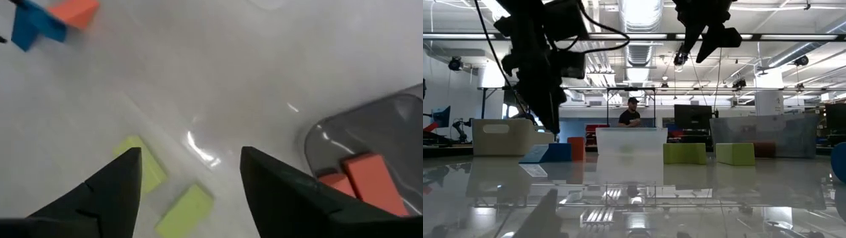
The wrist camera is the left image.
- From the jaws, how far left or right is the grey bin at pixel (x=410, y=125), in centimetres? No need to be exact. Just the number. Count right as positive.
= +22
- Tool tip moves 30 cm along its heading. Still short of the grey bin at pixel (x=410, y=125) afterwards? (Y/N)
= N
